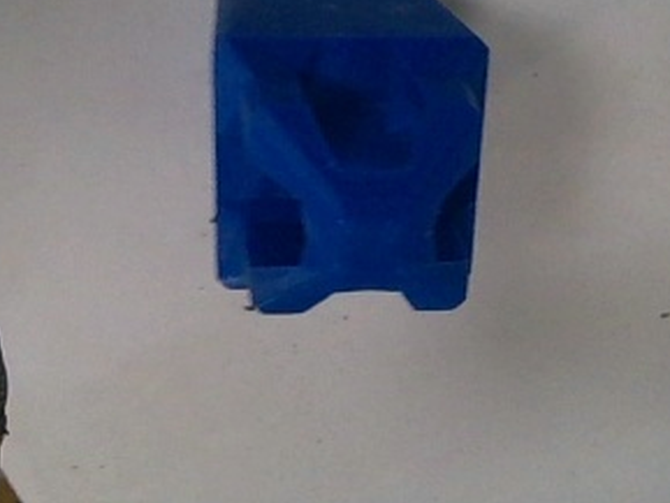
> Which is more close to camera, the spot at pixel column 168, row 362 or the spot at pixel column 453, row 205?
spot at pixel column 453, row 205
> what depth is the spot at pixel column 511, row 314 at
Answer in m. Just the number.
0.261
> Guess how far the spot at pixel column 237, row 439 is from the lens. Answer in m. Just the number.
0.264
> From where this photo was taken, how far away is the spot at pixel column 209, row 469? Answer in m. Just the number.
0.267
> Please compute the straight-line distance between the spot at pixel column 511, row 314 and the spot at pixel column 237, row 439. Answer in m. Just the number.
0.084
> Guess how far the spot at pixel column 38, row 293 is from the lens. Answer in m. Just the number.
0.233
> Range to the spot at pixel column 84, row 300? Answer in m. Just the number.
0.236
